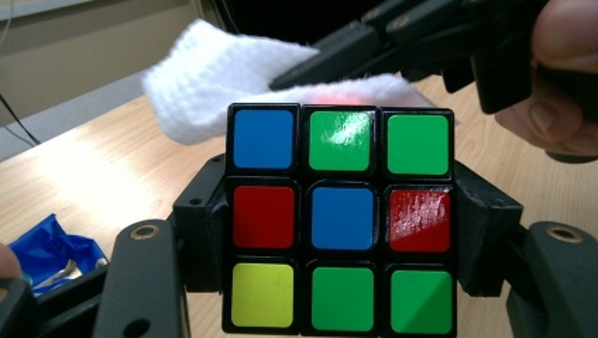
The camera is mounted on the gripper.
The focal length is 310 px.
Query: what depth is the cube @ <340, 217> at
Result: 8.4 cm.
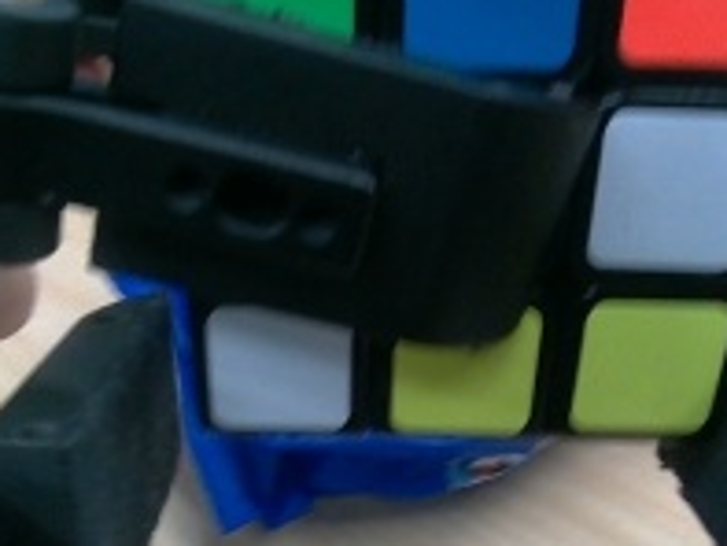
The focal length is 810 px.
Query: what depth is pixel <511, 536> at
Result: 22.5 cm.
